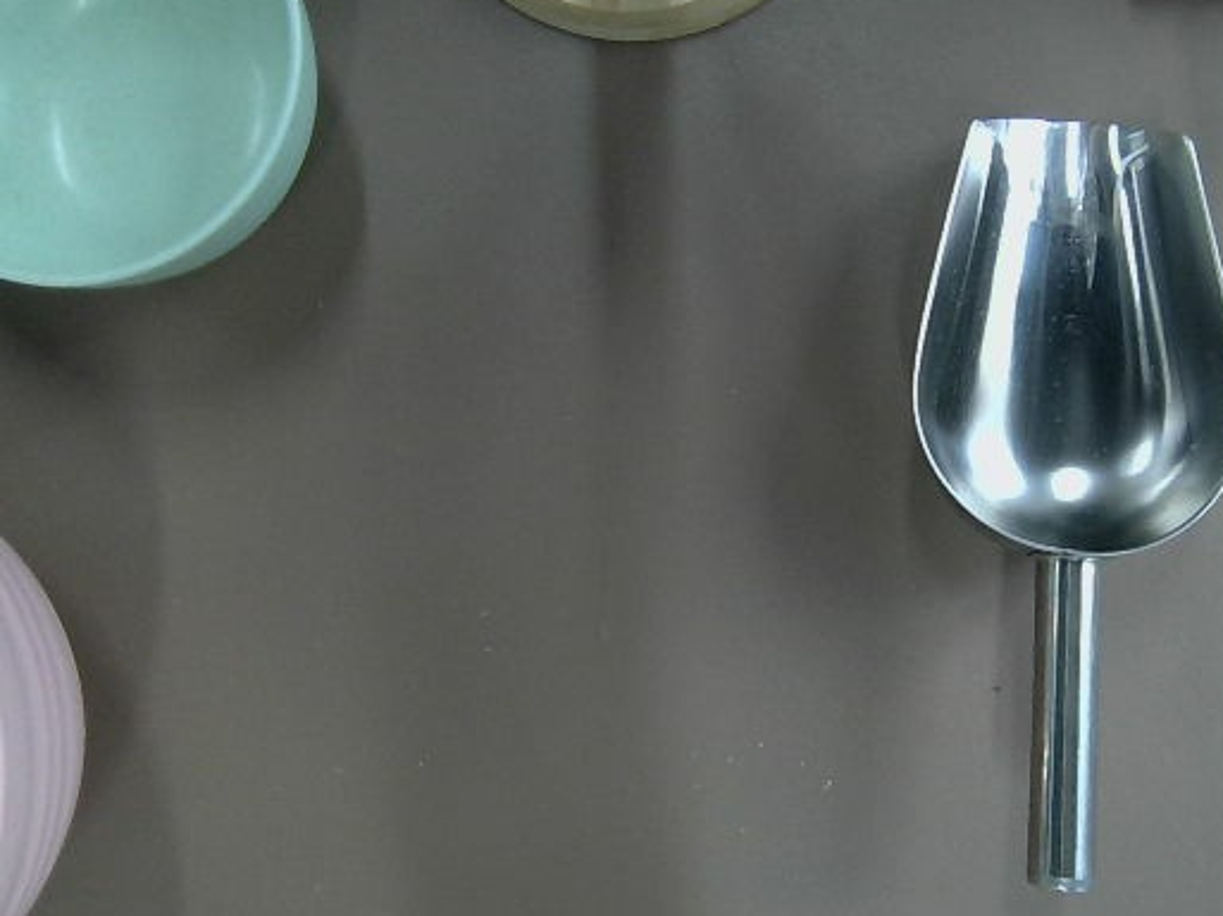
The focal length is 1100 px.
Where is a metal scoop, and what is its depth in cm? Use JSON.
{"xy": [1078, 394], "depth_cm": 33.7}
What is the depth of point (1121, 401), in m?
0.334
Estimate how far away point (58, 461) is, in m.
0.366
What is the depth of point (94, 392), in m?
0.366
